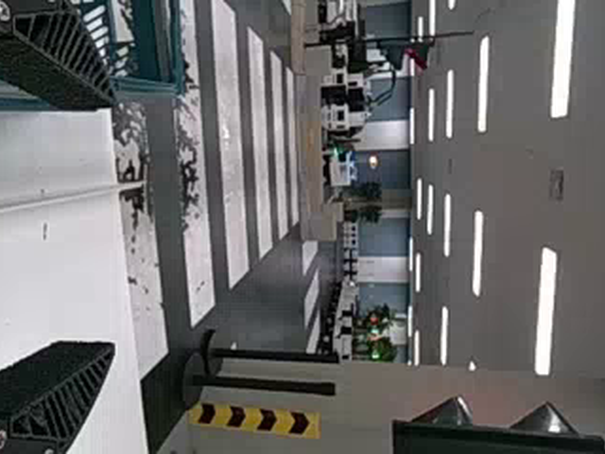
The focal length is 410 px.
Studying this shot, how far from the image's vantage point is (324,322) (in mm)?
9897

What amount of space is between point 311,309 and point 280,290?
2.804 metres

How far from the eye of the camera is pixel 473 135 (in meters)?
6.478

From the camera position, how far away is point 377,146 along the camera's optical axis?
13576mm

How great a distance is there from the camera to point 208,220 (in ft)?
9.210

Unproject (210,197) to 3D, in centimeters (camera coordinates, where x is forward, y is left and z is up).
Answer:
(283.6, 64.8, 20.5)

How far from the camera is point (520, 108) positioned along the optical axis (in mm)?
4581

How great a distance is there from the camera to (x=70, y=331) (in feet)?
1.478

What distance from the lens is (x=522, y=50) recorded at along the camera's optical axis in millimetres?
4503

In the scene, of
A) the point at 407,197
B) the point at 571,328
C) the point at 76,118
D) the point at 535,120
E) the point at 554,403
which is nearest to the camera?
the point at 76,118

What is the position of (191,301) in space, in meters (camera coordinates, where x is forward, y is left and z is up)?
(2.520, 0.696, -0.468)

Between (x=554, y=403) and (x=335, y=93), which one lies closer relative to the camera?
(x=554, y=403)

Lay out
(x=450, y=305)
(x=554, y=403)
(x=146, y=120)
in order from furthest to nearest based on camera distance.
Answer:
(x=450, y=305) → (x=554, y=403) → (x=146, y=120)

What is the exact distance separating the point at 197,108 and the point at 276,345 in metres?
3.181

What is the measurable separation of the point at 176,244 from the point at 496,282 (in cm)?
453.4

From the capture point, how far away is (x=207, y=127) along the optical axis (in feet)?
9.153

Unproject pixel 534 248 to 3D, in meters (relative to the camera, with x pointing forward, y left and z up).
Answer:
(4.255, -2.285, -0.217)

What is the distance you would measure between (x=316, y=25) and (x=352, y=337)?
23.322 ft

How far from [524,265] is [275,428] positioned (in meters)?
3.341

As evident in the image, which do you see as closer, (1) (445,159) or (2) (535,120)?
(2) (535,120)

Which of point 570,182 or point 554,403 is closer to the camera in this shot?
point 554,403

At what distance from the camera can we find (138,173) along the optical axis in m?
1.923

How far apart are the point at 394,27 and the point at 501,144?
955.2cm
